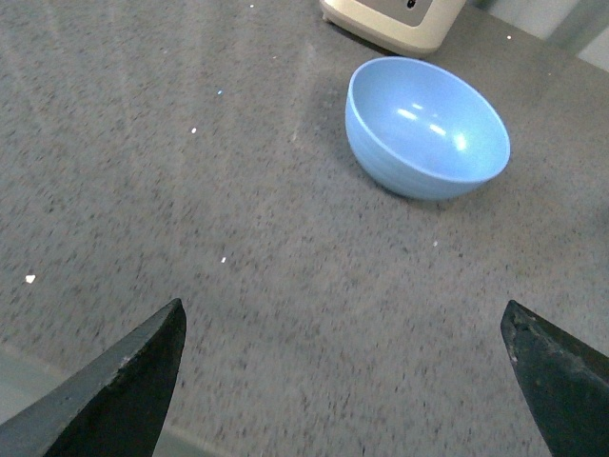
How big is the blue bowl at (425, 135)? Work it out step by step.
True span: about 13.0 cm
Edge pixels: (345, 117), (509, 144)
Apparent span = sqrt((509 - 345)^2 + (144 - 117)^2) = 166 px
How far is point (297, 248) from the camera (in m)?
0.262
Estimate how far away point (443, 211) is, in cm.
31.8
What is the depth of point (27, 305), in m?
0.200
